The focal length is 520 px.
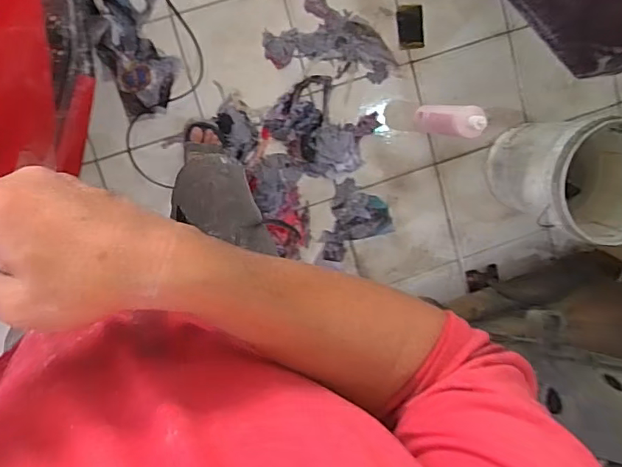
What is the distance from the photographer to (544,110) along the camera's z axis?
61.56 inches

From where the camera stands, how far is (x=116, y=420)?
27.9 centimetres

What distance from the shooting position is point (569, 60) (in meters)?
1.07

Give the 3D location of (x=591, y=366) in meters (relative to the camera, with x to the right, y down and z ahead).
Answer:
(0.572, 0.264, 1.235)

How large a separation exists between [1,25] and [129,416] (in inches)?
21.66

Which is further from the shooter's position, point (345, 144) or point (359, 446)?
point (345, 144)

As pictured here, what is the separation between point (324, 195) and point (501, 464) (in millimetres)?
1163

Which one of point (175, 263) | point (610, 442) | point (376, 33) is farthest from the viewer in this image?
point (376, 33)

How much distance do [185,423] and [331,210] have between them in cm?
120.0

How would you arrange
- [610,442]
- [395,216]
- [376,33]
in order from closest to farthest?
1. [610,442]
2. [376,33]
3. [395,216]

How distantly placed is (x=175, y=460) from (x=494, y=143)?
4.786 feet

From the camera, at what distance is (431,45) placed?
1.41 meters

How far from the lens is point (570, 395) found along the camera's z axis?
1.22 m

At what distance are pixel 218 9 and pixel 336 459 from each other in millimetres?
1216

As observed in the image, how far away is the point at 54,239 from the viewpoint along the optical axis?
0.24 m

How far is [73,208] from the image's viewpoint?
250mm

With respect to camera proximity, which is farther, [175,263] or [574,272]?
[574,272]

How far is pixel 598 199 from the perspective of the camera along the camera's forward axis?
4.967 feet

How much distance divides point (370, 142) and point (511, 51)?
0.46 meters

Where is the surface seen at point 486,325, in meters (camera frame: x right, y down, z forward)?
(0.421, 0.214, 1.407)

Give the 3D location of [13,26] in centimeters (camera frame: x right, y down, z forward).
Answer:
(-38.0, -26.4, 58.3)

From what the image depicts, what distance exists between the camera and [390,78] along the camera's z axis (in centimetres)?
140.9

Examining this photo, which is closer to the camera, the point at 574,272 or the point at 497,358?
the point at 497,358
